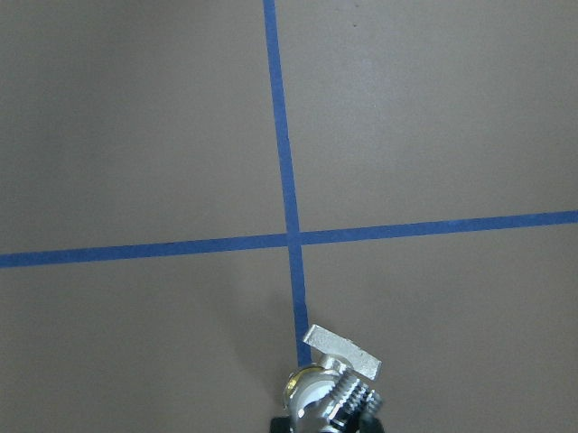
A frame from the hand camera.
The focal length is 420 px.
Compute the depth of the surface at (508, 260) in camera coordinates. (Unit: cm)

32.1 cm

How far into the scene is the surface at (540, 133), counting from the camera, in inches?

13.7 in

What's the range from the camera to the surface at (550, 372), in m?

0.303 m

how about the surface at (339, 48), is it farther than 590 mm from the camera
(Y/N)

N

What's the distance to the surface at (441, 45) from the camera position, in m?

0.363 m

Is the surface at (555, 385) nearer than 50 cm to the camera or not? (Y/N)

Y

